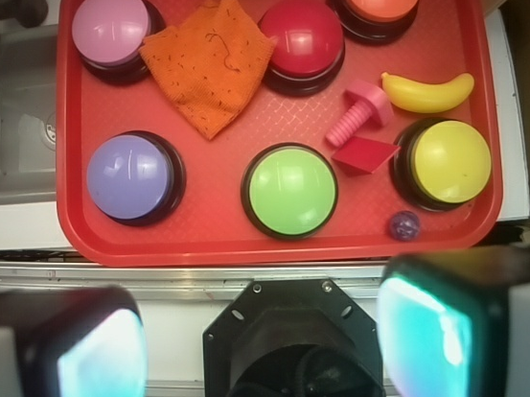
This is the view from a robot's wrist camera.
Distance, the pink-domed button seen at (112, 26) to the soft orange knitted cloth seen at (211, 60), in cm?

Around 9.1 centimetres.

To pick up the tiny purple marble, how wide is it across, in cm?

Around 2.7 centimetres.

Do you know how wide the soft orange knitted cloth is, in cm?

Around 10.0 centimetres.

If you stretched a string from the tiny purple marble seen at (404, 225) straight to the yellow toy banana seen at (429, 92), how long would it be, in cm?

Around 12.2 centimetres.

